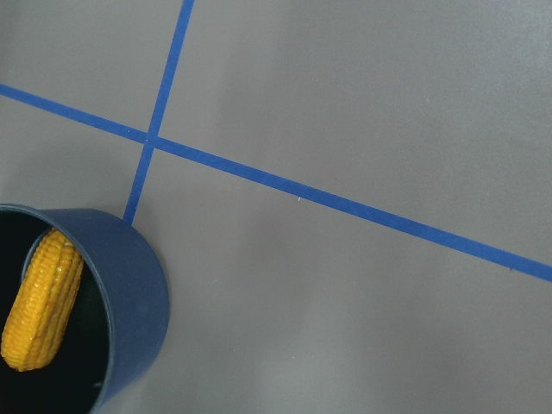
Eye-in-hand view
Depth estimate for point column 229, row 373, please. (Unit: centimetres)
32.4
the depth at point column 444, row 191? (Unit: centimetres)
28.1
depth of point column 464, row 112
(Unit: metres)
0.277
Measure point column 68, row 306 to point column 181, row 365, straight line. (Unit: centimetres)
10.6
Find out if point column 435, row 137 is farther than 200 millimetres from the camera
Yep.
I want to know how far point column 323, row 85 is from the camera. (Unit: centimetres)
30.0
